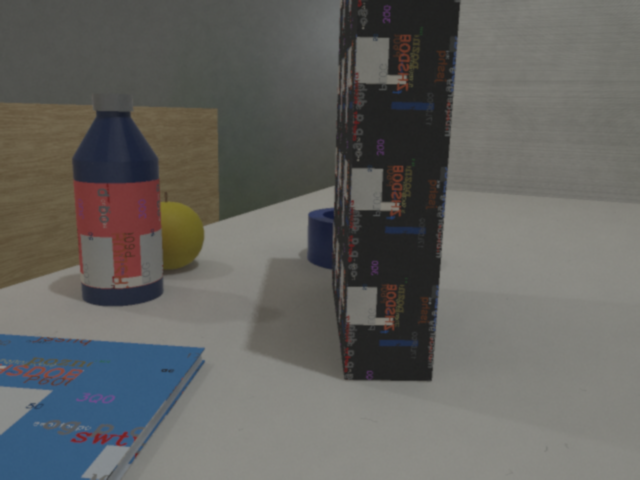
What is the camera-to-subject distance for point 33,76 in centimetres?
328.9

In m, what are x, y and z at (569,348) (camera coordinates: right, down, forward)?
(0.172, 0.075, 0.384)

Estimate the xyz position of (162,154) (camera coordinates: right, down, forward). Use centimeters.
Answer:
(-34.0, -18.5, 120.3)

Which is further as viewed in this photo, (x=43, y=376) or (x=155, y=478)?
(x=43, y=376)

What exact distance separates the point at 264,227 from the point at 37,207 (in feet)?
1.396

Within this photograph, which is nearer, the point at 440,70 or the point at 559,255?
the point at 440,70

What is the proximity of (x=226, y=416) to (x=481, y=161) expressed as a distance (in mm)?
974

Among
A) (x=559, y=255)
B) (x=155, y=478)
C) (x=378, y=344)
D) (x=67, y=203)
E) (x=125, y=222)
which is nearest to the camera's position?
(x=155, y=478)

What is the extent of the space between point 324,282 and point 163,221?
159mm

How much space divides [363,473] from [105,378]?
152 mm

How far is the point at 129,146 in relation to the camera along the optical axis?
1.404ft

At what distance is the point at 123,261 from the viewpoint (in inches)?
17.19

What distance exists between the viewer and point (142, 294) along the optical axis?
45.1 centimetres

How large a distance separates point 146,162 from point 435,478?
12.34 inches

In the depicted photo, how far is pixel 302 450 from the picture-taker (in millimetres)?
261

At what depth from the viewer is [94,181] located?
0.421m

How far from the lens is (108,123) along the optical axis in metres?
0.427

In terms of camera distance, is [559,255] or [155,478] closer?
[155,478]

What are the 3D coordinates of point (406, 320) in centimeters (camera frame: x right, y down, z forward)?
(5.0, 4.7, 32.2)

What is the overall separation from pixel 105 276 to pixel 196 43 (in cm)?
290.7

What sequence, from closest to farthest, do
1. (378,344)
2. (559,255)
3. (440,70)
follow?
(440,70) < (378,344) < (559,255)

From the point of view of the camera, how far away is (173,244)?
1.695 feet

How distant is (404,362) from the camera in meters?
0.328
